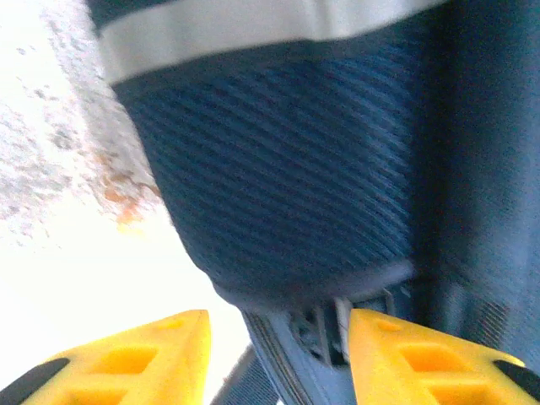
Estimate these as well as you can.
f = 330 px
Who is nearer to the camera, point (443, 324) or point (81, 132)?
point (443, 324)
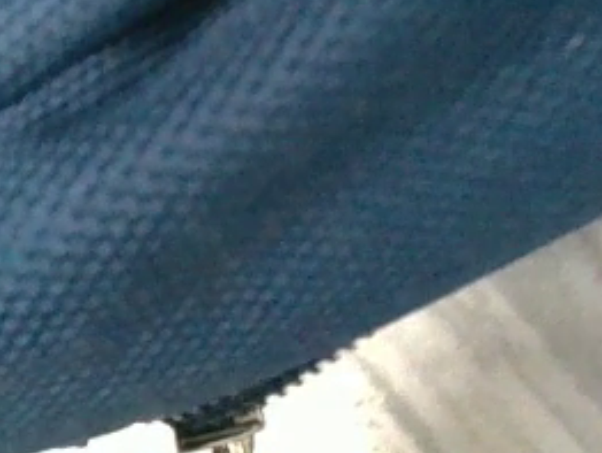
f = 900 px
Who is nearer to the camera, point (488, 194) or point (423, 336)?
point (488, 194)
